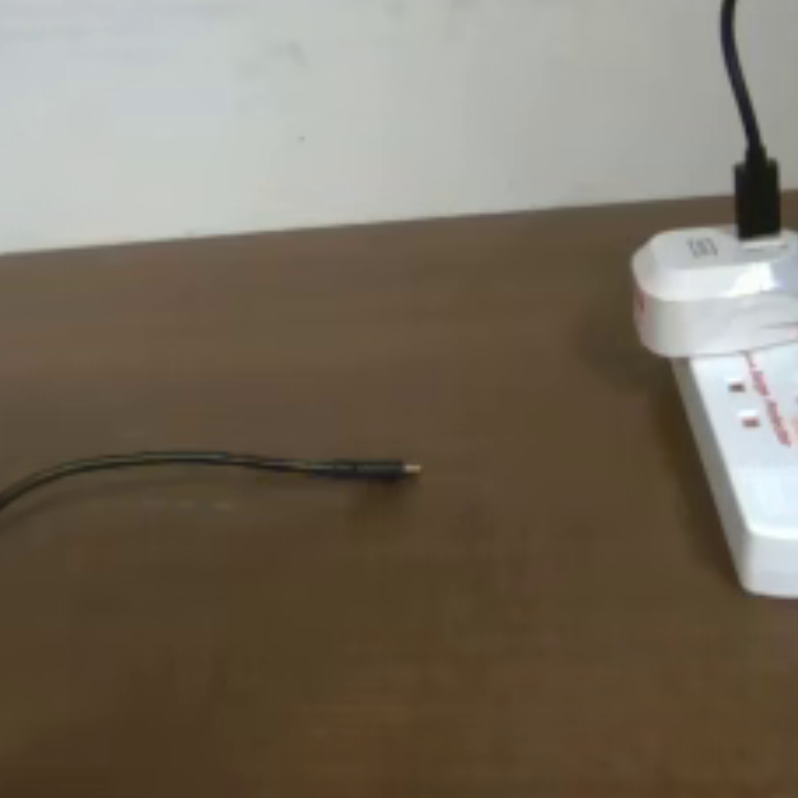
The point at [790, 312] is 4.1 cm above the table.
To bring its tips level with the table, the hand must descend 17.2 cm.
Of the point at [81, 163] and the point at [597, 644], the point at [81, 163] is higher.
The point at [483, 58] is 8.7 cm above the table.
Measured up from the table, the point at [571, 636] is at 0.0 cm.
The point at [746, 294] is 5.0 cm above the table.
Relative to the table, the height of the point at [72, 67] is 10.4 cm.
